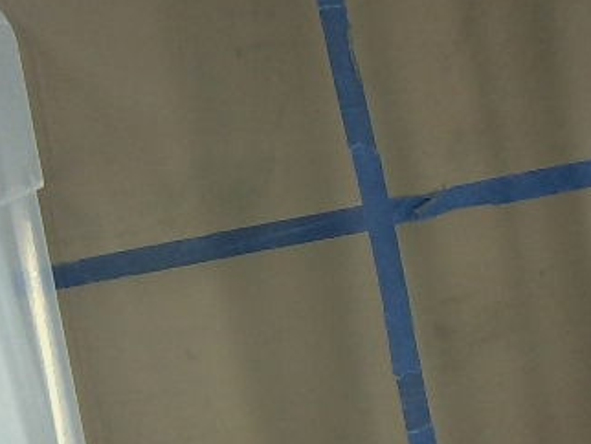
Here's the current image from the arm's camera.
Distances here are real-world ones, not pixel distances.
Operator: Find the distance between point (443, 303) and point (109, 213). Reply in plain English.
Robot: Straight-line distance, point (443, 303) to point (109, 213): 0.129 m.
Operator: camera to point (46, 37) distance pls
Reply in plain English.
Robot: From the lens, point (46, 37) is about 0.317 m away.
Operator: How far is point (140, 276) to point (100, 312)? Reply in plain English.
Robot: In the real scene, point (140, 276) and point (100, 312) are separated by 0.022 m, point to point.
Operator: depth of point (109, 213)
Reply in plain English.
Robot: The z-distance from the camera to point (109, 213) is 0.326 m.
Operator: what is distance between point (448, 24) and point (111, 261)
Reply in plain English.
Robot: The straight-line distance between point (448, 24) and point (111, 261) is 0.153 m.
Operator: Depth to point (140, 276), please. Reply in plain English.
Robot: In this image, the depth of point (140, 276) is roughly 0.329 m.
